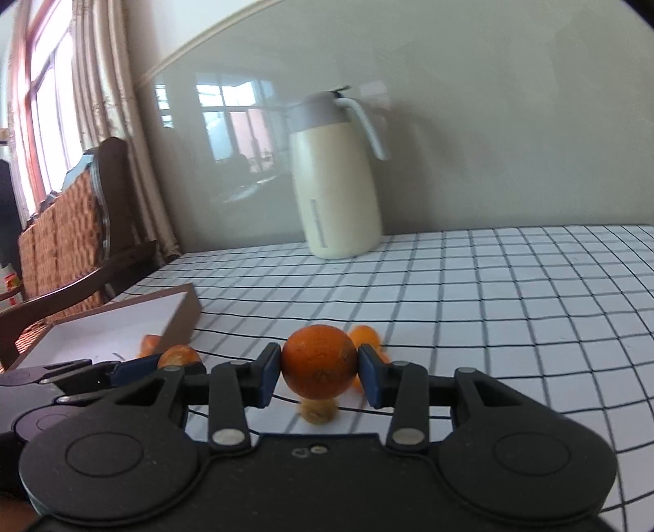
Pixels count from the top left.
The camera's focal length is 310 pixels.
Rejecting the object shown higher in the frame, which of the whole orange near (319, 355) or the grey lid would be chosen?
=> the whole orange
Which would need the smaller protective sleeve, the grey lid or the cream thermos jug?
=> the grey lid
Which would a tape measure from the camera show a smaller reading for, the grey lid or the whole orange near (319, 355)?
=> the whole orange
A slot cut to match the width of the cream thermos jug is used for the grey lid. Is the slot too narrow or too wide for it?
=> too wide
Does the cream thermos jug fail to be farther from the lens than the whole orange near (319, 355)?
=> no
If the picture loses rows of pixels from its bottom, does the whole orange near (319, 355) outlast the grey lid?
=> no
